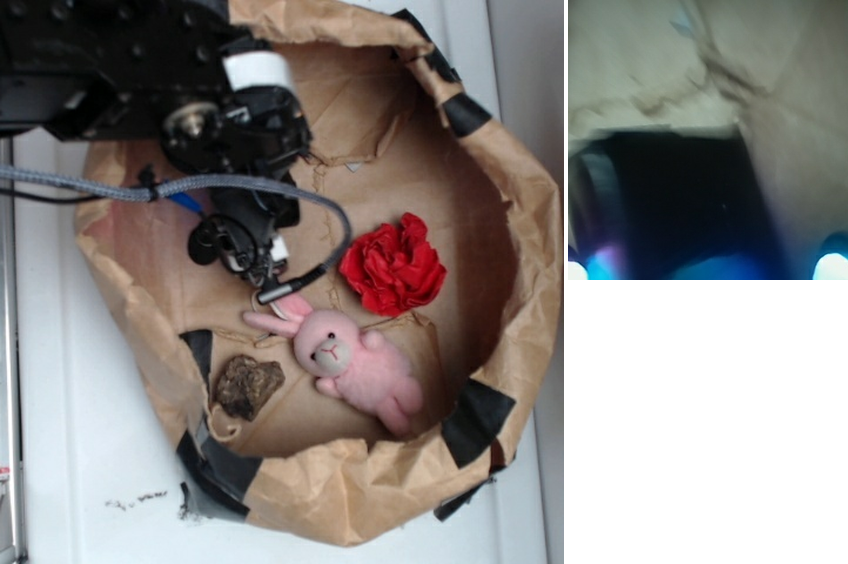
Is the point at (652, 131) at less than 22 centimeters from the camera?
(a) No
(b) Yes
-> (b) Yes
What's the camera depth reading for the point at (839, 171)?
(a) 17.5 centimeters
(b) 8.7 centimeters
(c) 4.3 centimeters
(d) 35.2 centimeters
-> (b) 8.7 centimeters
What distance separates the point at (802, 211) from the camera?
(a) 8.5 centimeters
(b) 12.5 centimeters
-> (a) 8.5 centimeters
The point at (751, 185) is how far from the camera?
(a) 4.8 centimeters
(b) 8.6 centimeters
(c) 27.1 centimeters
(d) 15.2 centimeters
-> (b) 8.6 centimeters
